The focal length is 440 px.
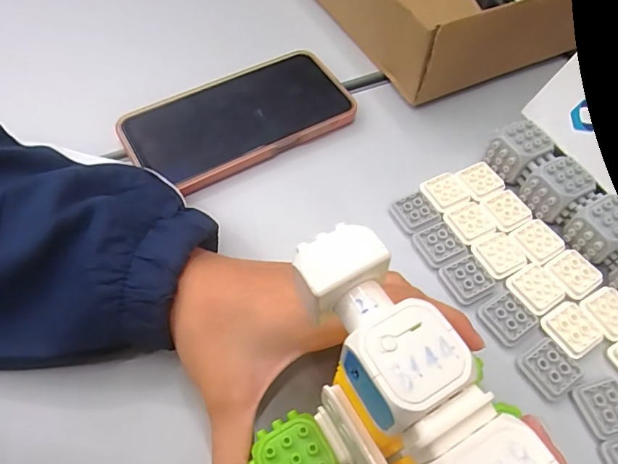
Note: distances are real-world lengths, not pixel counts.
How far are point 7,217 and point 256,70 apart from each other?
213mm

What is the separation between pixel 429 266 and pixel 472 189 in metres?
0.069

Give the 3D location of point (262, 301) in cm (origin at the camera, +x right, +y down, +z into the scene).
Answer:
(-2.2, 3.3, 21.1)

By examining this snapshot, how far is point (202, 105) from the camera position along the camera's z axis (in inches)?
13.43

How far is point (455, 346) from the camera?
0.131 m

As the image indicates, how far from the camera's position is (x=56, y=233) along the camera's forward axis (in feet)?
0.721

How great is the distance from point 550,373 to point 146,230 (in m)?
0.230

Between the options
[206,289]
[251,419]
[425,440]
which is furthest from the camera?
[206,289]

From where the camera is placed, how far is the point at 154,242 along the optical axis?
227mm

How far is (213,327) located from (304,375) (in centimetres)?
6.7

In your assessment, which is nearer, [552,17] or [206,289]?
[206,289]

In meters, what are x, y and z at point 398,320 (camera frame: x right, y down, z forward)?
(0.027, 0.027, 0.136)

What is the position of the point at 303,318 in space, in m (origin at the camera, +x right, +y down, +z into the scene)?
(-0.002, 0.039, 0.200)

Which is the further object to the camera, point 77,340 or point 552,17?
point 552,17

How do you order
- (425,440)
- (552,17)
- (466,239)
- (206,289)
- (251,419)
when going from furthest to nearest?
(552,17) → (466,239) → (206,289) → (251,419) → (425,440)

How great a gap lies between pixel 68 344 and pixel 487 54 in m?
0.346

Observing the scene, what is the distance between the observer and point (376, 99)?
0.370 m

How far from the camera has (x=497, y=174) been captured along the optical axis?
1.024 feet

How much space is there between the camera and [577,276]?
27.3 centimetres

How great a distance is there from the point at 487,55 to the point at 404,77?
68 mm

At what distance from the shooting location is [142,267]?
0.216 m

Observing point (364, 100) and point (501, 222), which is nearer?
point (501, 222)

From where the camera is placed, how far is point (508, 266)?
276 millimetres
